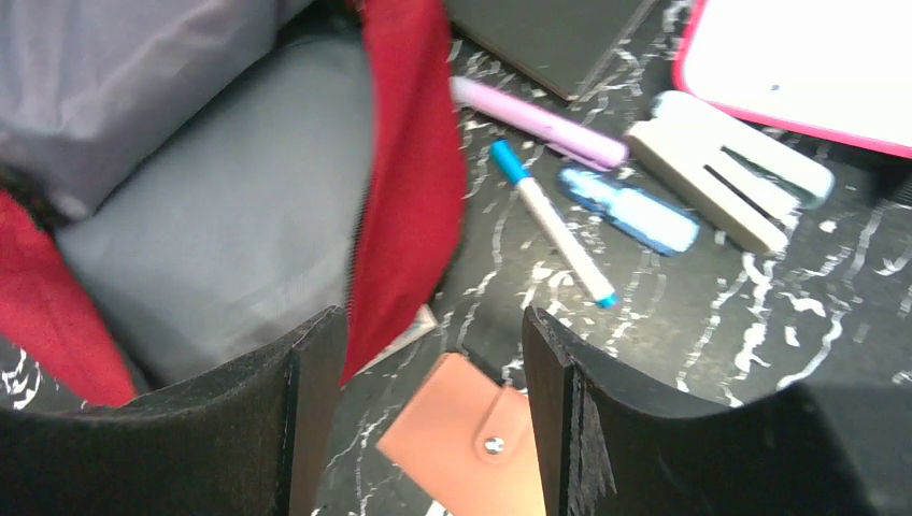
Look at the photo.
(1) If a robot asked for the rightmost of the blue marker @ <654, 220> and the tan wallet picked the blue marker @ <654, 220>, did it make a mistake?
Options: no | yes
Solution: no
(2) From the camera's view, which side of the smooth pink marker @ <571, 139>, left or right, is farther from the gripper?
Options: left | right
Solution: right
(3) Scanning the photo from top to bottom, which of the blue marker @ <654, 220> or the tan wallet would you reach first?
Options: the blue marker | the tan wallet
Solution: the blue marker
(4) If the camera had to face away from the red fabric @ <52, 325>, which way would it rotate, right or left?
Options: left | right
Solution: right
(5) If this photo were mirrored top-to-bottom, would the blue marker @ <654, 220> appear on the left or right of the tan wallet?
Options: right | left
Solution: right
